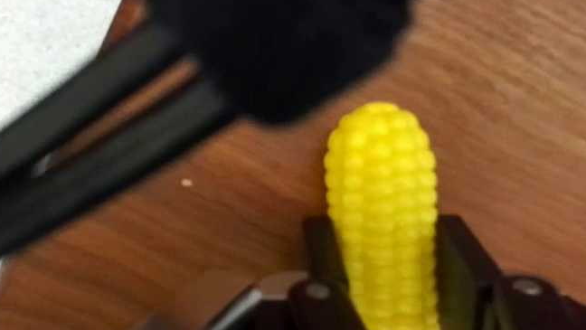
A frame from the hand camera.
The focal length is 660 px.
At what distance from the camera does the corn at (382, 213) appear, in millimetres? 162mm
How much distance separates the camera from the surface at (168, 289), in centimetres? 18.3cm
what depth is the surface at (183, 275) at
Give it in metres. 0.183m
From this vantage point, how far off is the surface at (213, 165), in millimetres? 181mm
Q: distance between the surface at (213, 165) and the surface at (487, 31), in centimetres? 8.2cm
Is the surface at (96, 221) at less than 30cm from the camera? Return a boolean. true
